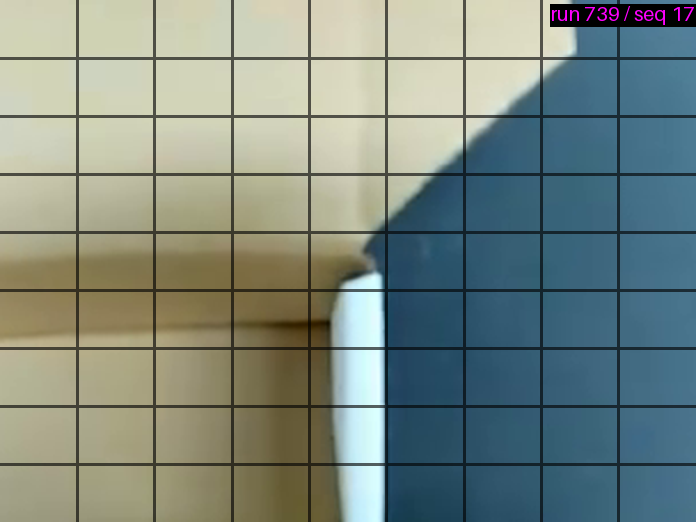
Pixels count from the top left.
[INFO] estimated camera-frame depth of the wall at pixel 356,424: 0.072 m.
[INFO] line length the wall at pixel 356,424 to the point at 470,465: 0.059 m.
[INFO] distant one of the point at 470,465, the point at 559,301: The point at 559,301.
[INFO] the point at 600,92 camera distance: 0.178 m.
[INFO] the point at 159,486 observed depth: 0.100 m.
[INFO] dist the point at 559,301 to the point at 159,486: 0.125 m.
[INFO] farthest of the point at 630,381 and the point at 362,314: The point at 630,381.
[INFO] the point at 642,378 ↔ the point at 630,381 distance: 0.006 m.
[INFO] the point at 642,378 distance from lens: 0.137 m.
